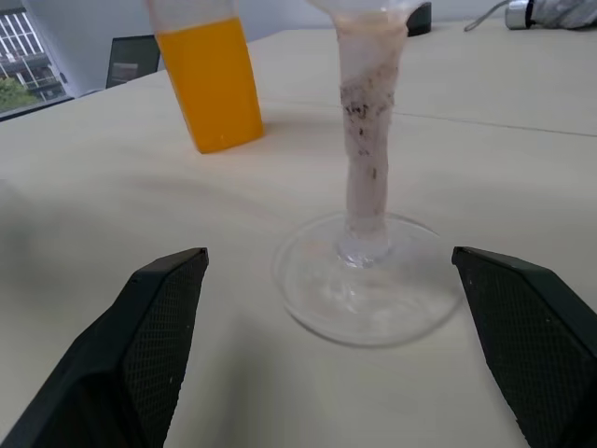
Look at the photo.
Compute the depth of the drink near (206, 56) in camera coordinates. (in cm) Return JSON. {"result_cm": 24.1}
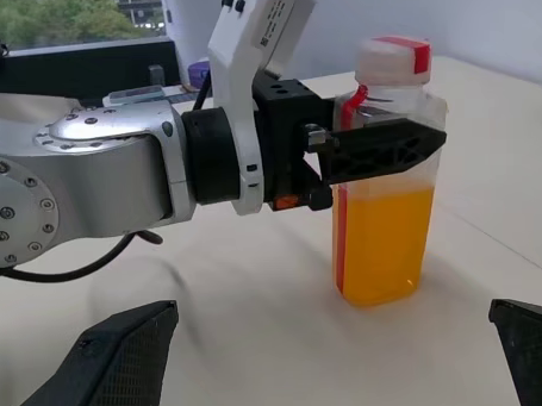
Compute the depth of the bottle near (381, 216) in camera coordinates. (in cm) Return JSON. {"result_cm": 27.2}
